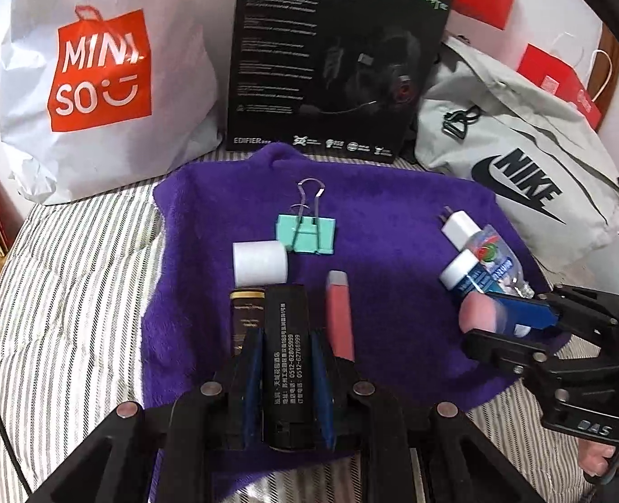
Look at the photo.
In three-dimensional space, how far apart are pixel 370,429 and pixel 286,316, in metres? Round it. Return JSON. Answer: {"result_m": 0.07}
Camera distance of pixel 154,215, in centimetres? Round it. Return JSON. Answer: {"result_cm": 21}
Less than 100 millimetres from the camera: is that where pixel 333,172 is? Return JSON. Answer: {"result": false}
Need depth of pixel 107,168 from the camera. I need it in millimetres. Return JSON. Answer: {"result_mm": 182}
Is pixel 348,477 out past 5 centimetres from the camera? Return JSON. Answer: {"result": true}
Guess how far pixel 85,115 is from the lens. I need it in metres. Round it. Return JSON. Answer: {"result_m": 0.13}
